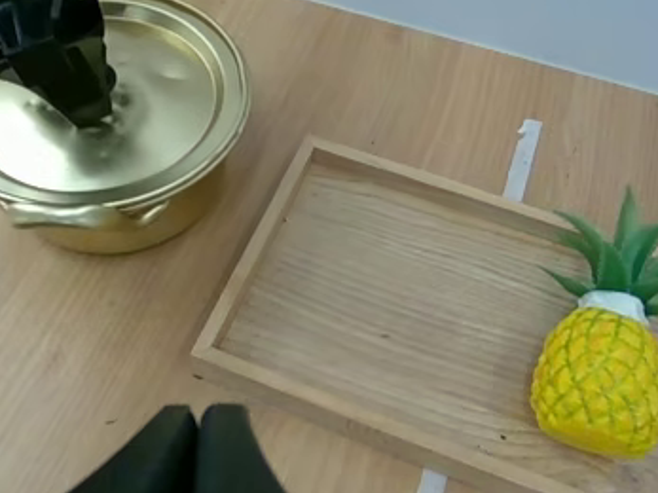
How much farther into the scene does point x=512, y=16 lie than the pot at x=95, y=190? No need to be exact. about 15 cm
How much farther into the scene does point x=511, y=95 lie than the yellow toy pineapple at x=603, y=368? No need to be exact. about 18 cm
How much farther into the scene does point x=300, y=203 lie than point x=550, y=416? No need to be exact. about 10 cm
